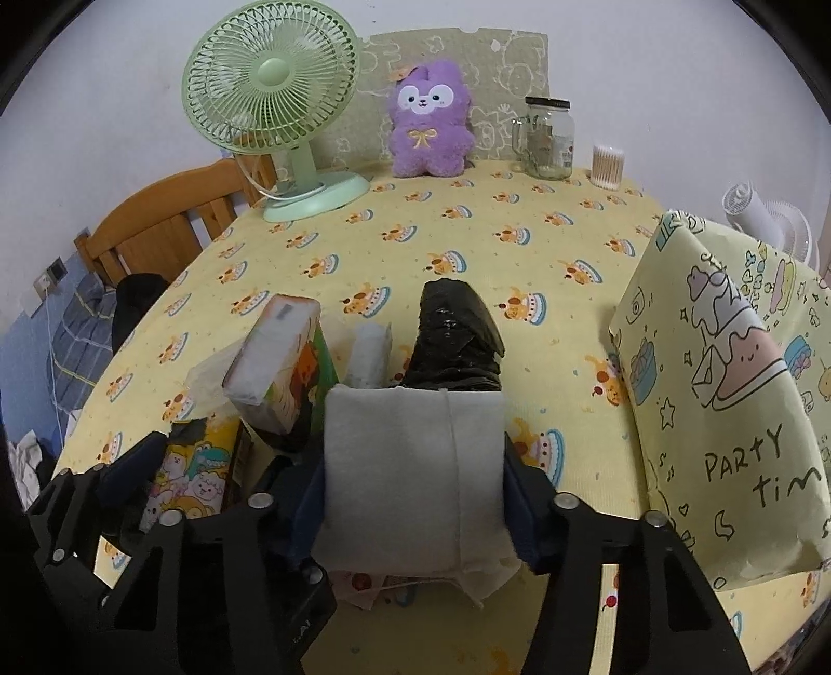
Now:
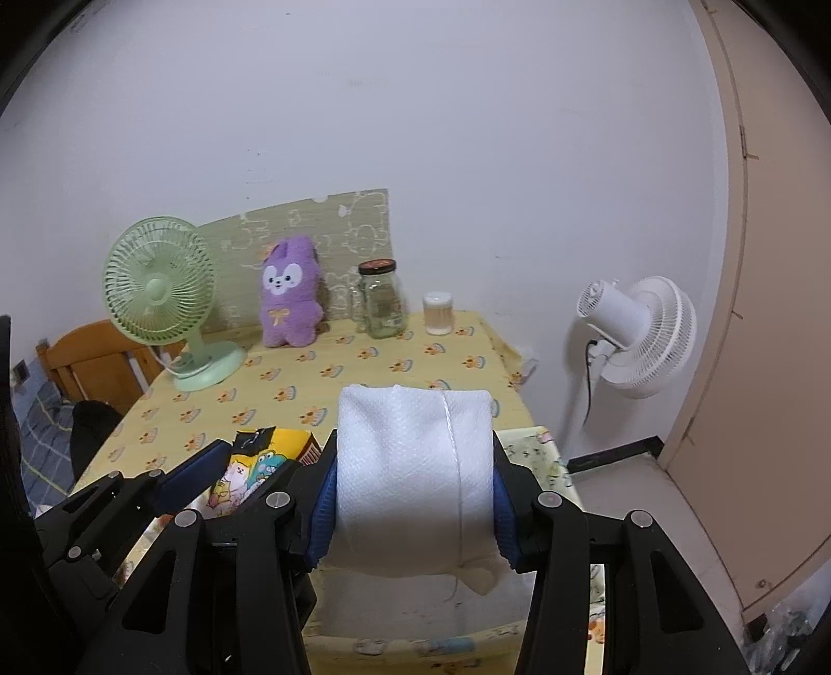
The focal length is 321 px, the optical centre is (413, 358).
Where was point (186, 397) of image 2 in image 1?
[289, 226]
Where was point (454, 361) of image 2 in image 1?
[642, 214]
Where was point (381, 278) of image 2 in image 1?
[553, 113]
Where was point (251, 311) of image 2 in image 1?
[367, 143]
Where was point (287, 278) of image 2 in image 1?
[435, 98]
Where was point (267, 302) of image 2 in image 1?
[405, 123]
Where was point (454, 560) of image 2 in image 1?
on the gripper
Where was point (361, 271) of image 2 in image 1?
[529, 102]
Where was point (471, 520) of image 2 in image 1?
moved
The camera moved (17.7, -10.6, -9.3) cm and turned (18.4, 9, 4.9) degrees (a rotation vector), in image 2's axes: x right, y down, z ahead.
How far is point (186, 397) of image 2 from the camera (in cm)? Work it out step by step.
In image 1: (289, 226)
Lens distortion: too large to triangulate
Depth by eye: about 47.2 cm
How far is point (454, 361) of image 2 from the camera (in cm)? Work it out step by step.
In image 1: (642, 214)
Lens distortion: too large to triangulate
Depth by eye: about 51.1 cm
